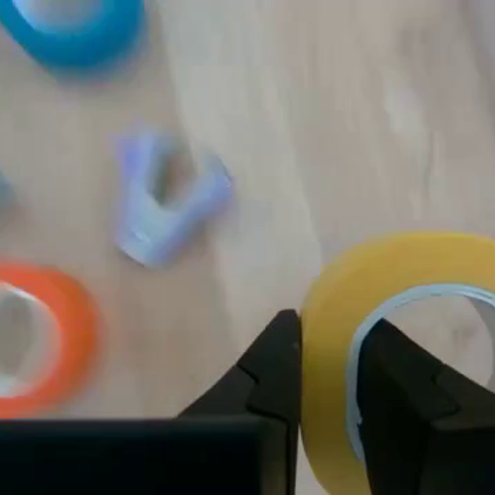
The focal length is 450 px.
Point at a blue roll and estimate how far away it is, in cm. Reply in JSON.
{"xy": [81, 47], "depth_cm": 19.2}
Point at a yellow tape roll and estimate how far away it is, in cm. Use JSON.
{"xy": [409, 261], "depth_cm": 9.2}
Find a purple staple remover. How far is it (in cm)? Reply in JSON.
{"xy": [158, 226], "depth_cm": 18.4}
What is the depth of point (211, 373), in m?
0.193
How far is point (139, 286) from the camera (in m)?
0.197
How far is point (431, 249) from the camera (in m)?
0.092
